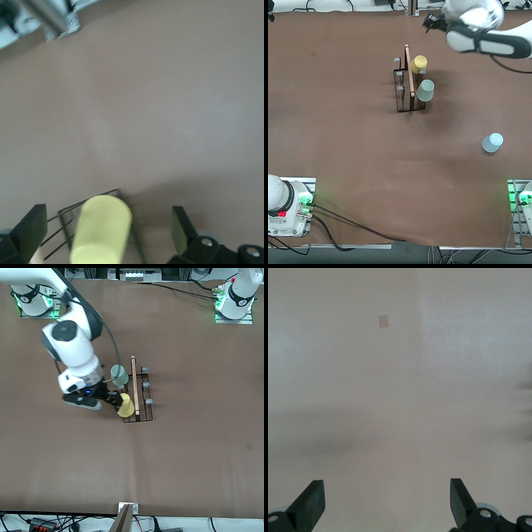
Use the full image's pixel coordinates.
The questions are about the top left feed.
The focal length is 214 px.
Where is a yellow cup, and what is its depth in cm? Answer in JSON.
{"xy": [101, 229], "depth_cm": 25.9}
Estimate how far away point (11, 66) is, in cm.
48.1
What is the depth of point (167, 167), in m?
0.374
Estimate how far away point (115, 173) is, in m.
0.398
